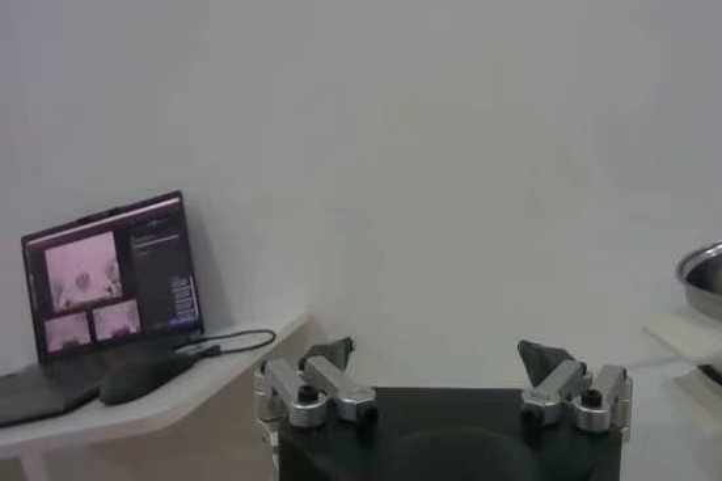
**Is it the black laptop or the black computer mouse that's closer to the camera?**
the black computer mouse

